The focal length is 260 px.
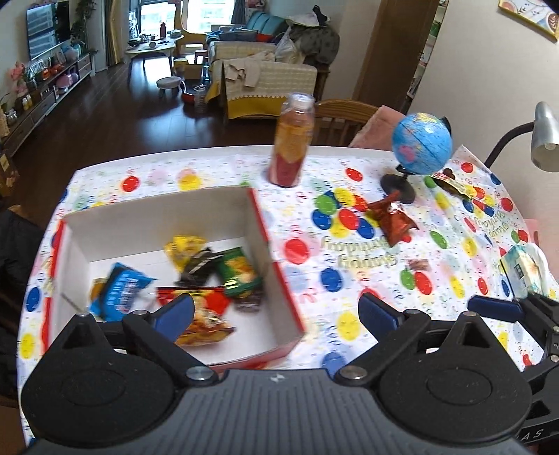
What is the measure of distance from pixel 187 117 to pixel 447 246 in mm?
2234

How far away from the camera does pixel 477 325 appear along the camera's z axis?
73 mm

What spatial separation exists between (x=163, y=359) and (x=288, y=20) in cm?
238.6

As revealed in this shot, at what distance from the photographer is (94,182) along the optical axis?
1.490 feet

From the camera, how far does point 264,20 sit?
2602mm

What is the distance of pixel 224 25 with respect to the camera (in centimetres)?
325.5

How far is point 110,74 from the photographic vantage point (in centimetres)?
282.0

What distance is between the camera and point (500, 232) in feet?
1.789

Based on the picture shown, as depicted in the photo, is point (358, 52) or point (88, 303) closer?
point (88, 303)

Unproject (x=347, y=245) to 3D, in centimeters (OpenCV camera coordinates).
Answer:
(12.3, 2.1, 44.7)

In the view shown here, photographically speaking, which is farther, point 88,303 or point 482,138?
point 482,138

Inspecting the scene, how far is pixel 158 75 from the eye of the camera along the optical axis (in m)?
2.738

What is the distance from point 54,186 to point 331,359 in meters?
2.013

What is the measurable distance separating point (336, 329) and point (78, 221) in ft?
1.289

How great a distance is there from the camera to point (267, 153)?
0.583 meters

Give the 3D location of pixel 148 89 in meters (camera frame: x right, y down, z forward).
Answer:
(-1.484, -1.661, 2.438)

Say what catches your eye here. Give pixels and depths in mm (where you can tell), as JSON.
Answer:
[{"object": "tablecloth", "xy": [349, 266], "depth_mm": 420}, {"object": "drink bottle", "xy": [292, 140], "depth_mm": 439}, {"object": "tissue pack", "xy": [524, 270]}, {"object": "lamp", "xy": [543, 137]}, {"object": "dark red packet", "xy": [393, 219], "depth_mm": 461}, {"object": "blue globe", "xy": [421, 144], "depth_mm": 430}]

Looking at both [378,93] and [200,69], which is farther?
[200,69]
